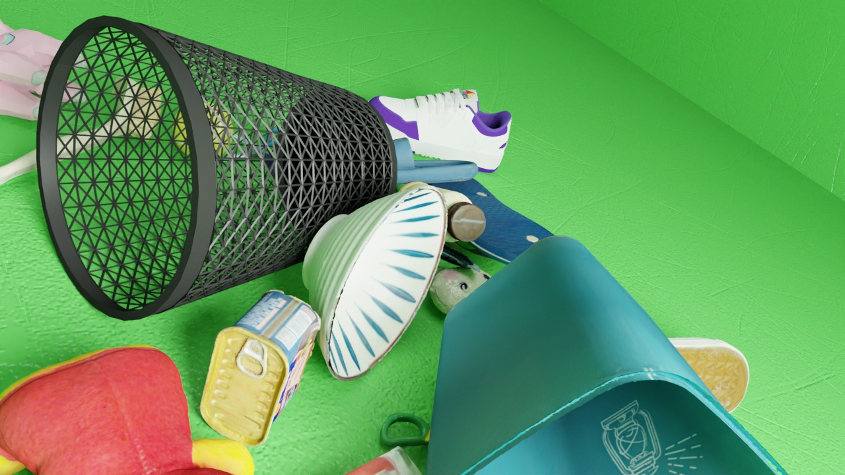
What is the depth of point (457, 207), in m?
0.66
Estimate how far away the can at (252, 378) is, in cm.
43.2
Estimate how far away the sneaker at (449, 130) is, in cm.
95.5
